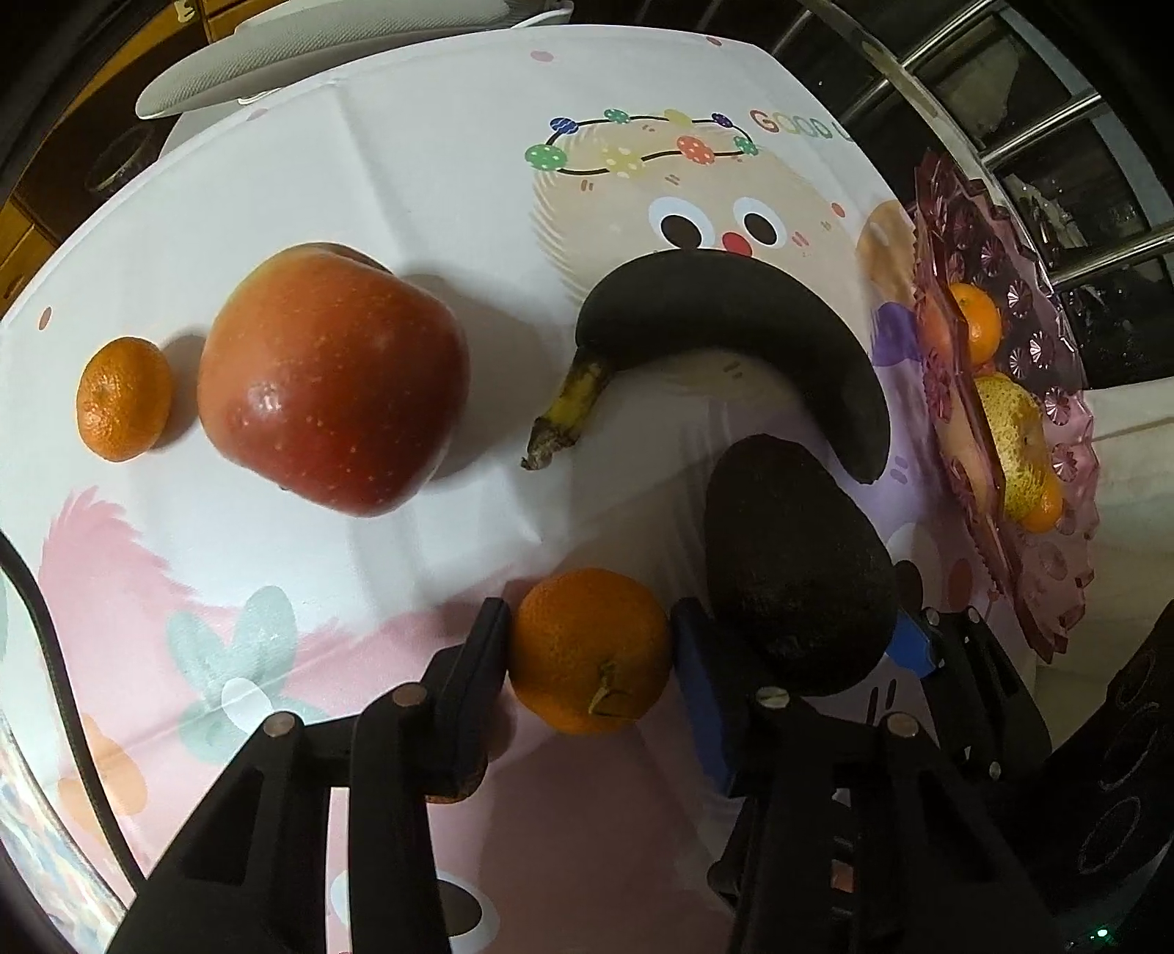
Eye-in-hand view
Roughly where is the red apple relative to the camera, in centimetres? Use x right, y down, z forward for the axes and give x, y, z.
(-4.4, -2.0, 6.9)
